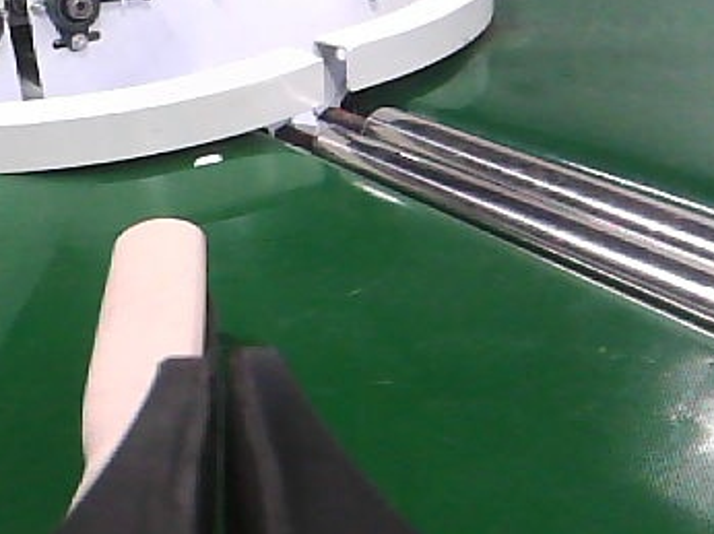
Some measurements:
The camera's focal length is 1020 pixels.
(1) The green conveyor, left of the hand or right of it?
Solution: Right.
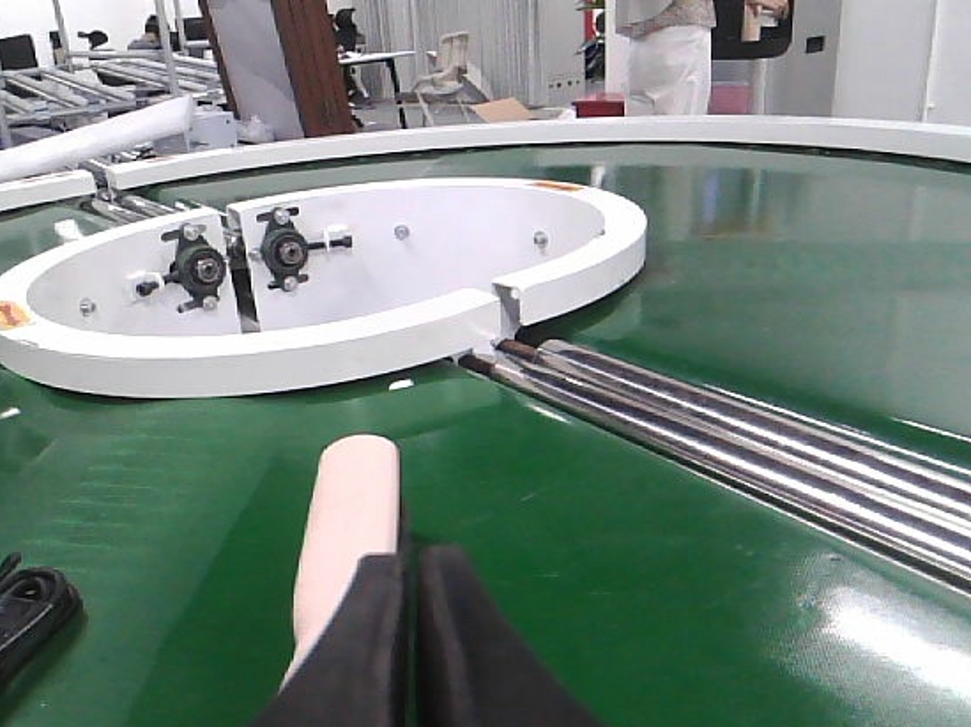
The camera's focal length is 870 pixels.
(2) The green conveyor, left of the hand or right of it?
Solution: Right.
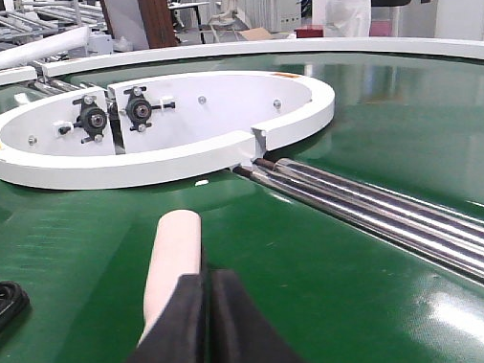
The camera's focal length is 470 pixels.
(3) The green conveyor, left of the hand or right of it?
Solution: Right.
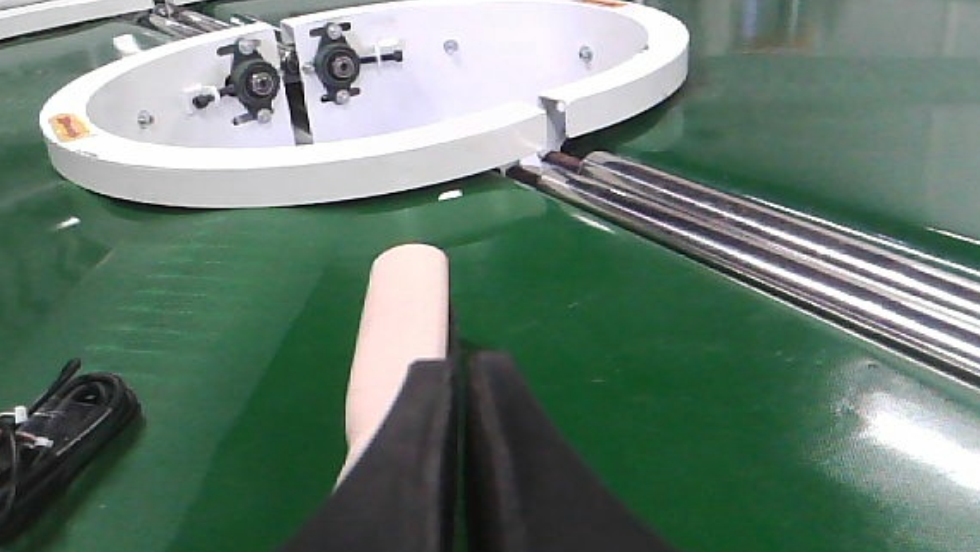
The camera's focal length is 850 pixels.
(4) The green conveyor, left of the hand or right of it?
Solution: Right.
